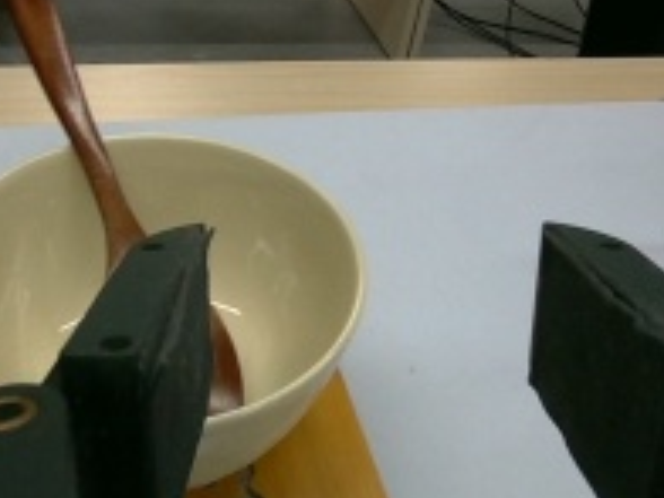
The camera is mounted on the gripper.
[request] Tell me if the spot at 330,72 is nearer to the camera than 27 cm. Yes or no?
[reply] No
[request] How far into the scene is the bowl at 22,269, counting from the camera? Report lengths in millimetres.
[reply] 235 mm
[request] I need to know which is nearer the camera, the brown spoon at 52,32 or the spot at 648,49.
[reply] The brown spoon at 52,32
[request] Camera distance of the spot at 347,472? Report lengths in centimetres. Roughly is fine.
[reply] 24 cm
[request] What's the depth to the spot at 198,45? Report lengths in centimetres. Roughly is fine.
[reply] 183 cm
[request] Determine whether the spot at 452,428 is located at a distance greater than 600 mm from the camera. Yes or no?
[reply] No
